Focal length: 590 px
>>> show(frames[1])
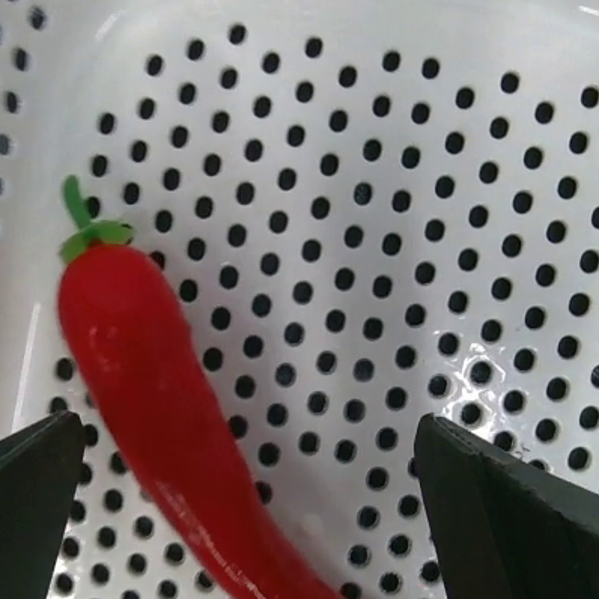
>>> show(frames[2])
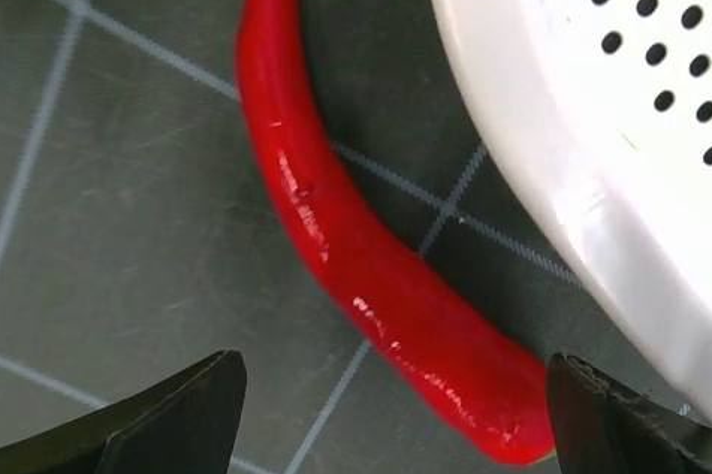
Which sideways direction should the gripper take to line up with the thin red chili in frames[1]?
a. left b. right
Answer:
a
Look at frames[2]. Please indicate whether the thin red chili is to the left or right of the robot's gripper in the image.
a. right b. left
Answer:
a
